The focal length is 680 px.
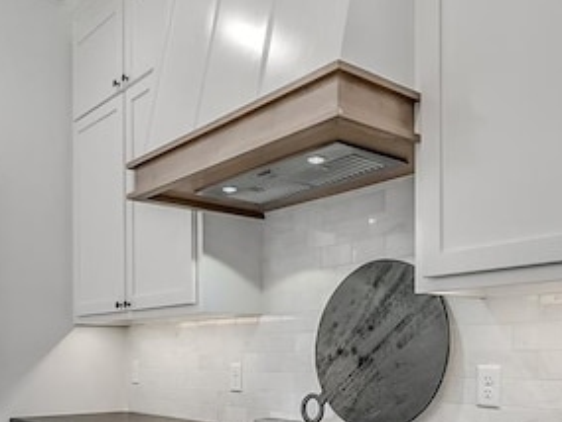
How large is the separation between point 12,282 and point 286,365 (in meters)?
1.61

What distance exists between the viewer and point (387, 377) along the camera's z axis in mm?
2239

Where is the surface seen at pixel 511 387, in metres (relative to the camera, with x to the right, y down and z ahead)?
(0.67, 0.52, 1.96)

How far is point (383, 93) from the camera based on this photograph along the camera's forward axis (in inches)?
74.5

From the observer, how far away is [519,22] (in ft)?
5.62

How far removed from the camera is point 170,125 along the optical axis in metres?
2.51

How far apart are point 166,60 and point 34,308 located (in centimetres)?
162

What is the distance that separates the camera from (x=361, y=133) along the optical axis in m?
1.89

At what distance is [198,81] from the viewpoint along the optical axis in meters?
2.43

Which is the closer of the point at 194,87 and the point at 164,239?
the point at 194,87

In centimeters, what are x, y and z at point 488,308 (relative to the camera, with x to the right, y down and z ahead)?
(63, 30, 206)

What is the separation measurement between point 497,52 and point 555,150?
12.0 inches

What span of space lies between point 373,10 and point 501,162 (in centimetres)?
55

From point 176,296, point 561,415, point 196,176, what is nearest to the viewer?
point 561,415

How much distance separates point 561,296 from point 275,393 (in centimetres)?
127

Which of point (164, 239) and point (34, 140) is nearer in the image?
point (164, 239)

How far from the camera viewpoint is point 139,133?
316 centimetres

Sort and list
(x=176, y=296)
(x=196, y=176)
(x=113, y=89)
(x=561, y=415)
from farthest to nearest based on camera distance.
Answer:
(x=113, y=89), (x=176, y=296), (x=196, y=176), (x=561, y=415)

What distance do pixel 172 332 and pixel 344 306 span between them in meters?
1.26

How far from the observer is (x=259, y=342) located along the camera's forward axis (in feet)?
9.39

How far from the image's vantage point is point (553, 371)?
187cm

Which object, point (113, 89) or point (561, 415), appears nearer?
point (561, 415)

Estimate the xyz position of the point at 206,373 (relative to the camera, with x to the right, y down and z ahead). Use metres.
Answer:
(-0.35, 0.76, 3.12)
